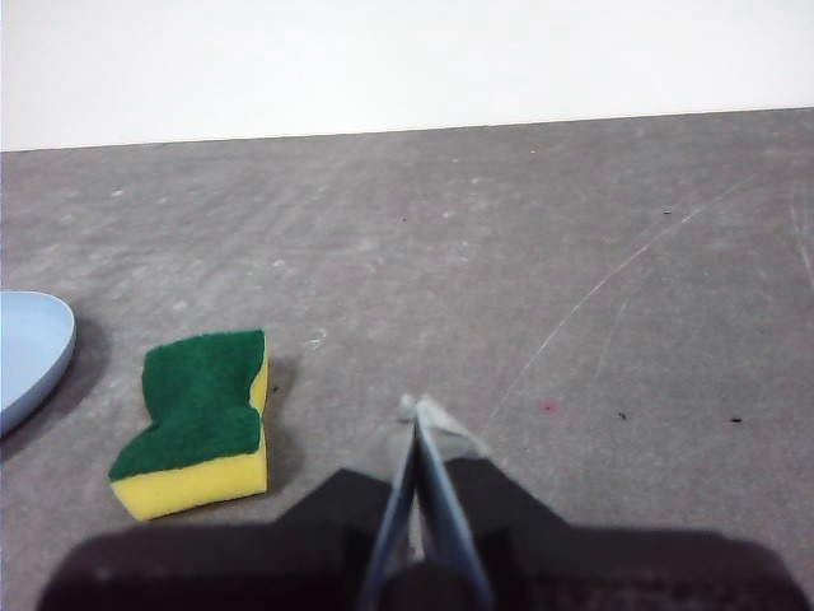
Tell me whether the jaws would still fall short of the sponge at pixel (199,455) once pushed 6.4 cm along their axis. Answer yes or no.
Yes.
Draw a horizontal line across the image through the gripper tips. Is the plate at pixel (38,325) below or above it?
Above.
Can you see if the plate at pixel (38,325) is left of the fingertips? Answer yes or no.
Yes.
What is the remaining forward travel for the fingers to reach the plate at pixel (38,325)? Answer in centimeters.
27.6 cm.
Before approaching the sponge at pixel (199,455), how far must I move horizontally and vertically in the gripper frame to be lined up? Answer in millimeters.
Left 100 mm, down 87 mm.
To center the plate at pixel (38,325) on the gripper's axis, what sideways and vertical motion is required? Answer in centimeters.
Left 27.1 cm, down 9.1 cm.
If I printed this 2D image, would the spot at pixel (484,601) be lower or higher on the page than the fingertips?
Lower.
